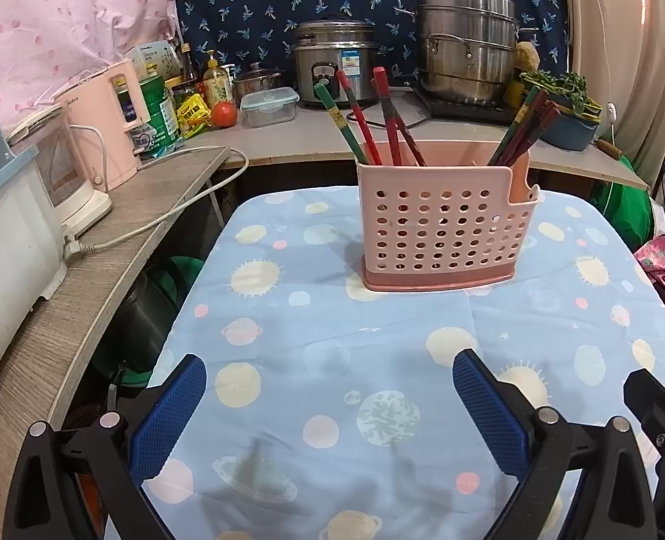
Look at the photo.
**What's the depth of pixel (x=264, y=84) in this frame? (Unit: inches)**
32.2 in.

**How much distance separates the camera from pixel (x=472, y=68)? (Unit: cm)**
54.4 cm.

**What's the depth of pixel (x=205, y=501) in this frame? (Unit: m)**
0.176 m.

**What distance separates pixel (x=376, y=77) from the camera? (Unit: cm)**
16.3 cm.

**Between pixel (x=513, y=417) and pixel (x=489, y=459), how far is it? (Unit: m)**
0.183 m.

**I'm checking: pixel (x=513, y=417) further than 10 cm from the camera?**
No.

